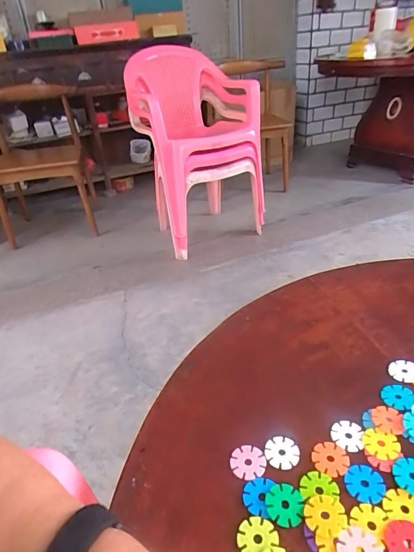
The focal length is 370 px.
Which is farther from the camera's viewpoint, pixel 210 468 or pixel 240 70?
pixel 240 70

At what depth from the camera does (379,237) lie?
66.94 inches

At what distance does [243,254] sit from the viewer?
1.68 metres

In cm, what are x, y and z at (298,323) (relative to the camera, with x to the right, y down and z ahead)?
(12.3, 6.4, 49.9)

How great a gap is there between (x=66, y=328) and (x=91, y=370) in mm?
231

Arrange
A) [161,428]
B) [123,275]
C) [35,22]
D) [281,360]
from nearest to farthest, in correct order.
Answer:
[161,428] < [281,360] < [123,275] < [35,22]

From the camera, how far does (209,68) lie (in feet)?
5.51

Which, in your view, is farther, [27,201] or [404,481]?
[27,201]

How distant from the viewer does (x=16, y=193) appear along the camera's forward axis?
2.08 meters

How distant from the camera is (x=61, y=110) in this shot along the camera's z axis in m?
1.97

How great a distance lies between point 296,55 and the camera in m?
2.48

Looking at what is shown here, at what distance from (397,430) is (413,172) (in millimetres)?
2070

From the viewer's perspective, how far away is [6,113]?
2.02 metres

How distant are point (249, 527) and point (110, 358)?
1.00 m

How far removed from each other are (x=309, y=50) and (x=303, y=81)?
0.732ft

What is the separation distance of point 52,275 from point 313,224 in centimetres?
126.7

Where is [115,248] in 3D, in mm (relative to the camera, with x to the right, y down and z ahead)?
(-467, -138, 1882)

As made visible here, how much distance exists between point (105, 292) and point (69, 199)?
927mm

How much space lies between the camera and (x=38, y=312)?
143.7cm

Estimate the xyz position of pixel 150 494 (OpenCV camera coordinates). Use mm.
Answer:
(-50, 190, 323)

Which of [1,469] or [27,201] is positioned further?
[27,201]

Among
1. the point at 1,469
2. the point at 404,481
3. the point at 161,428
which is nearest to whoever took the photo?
the point at 1,469

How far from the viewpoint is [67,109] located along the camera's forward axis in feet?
6.35
